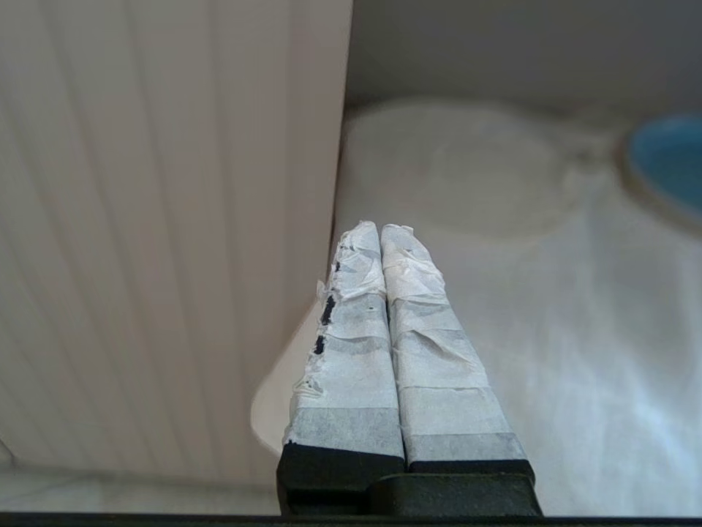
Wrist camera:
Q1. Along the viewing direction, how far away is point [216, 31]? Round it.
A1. About 25 centimetres.

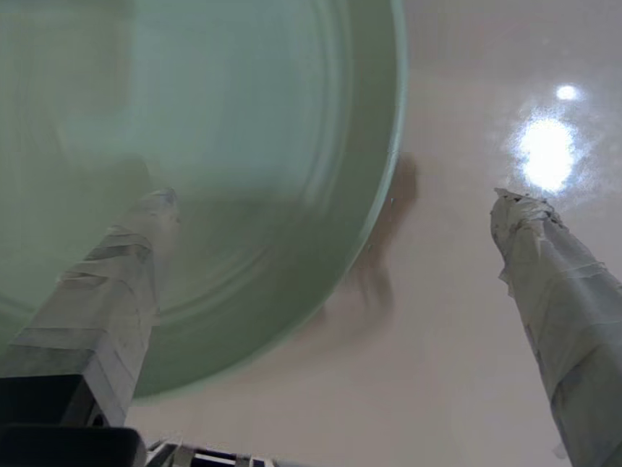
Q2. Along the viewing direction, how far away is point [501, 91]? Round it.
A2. About 14 centimetres.

